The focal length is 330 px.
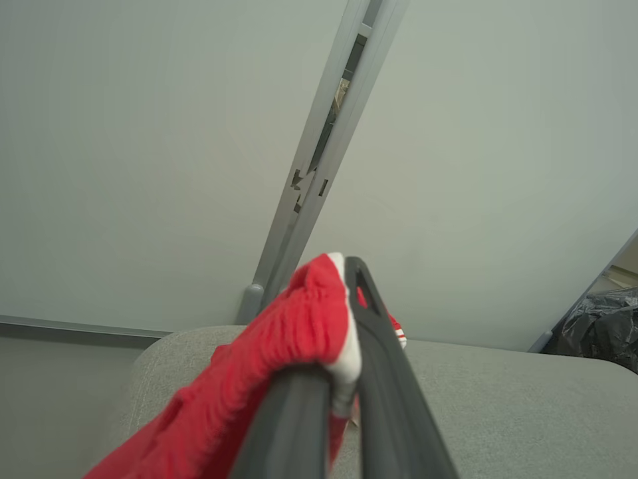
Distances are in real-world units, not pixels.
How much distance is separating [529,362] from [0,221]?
3.087ft

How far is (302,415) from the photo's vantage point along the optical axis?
0.191ft

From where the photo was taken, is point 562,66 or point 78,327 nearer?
point 562,66

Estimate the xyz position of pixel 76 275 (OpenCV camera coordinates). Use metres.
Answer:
(-0.446, 0.066, 0.605)

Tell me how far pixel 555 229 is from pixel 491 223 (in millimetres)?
200

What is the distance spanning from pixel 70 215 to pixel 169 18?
35.4 cm

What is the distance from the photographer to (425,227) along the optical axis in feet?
2.35

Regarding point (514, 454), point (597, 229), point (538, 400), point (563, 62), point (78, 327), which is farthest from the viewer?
point (597, 229)

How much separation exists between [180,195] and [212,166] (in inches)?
3.02

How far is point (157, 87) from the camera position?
486 mm

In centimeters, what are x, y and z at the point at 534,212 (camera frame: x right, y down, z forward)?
(51.6, -6.4, 75.3)

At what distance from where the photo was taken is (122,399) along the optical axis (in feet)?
1.09

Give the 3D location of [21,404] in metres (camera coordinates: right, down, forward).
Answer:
(-0.508, 0.282, 0.548)

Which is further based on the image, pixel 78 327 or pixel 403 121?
pixel 78 327

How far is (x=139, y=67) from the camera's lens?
46.7 centimetres

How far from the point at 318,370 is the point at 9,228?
0.70 meters

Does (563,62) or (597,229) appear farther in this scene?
(597,229)

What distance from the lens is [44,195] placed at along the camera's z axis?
525 millimetres

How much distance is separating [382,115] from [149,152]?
1.298ft

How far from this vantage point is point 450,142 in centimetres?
62.1

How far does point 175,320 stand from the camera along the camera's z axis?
0.71 meters

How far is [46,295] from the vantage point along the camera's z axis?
2.005 ft

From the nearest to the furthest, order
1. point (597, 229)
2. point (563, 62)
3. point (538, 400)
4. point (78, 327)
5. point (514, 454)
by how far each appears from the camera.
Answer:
1. point (514, 454)
2. point (538, 400)
3. point (563, 62)
4. point (78, 327)
5. point (597, 229)
